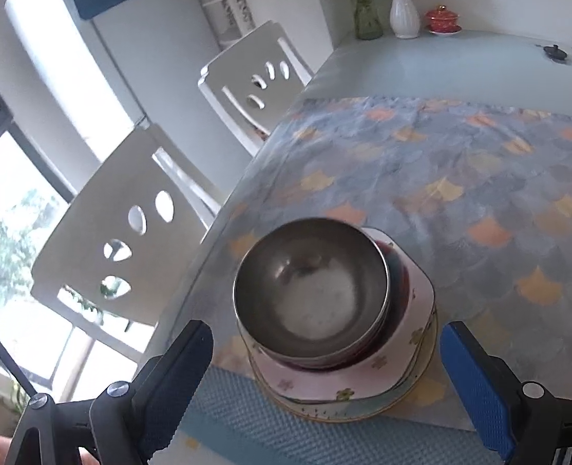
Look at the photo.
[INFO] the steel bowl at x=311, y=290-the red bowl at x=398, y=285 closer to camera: red bowl
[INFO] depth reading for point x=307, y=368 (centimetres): 21.0
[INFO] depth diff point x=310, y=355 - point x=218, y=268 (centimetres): -23.4
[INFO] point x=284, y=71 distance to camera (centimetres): 77.3
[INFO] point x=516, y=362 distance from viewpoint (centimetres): 22.7
